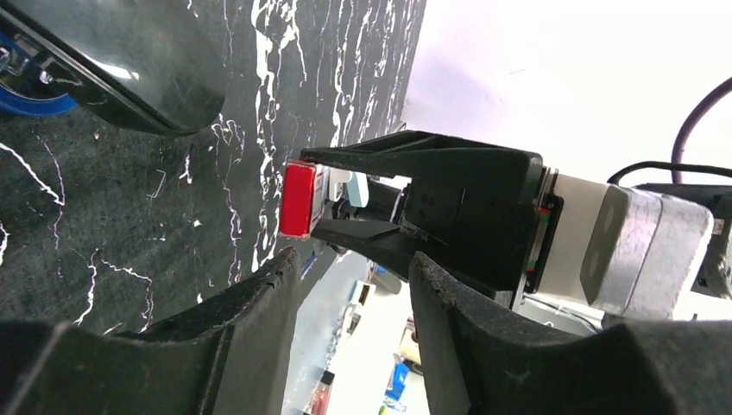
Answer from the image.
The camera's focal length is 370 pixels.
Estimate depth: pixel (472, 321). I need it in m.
roughly 0.075 metres
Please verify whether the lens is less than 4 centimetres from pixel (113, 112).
no
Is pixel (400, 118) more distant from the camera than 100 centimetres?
no
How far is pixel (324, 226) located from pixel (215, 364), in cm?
roughly 15.4 centimetres
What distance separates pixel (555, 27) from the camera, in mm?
roughly 623 millimetres
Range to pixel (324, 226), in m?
roughly 0.215 metres
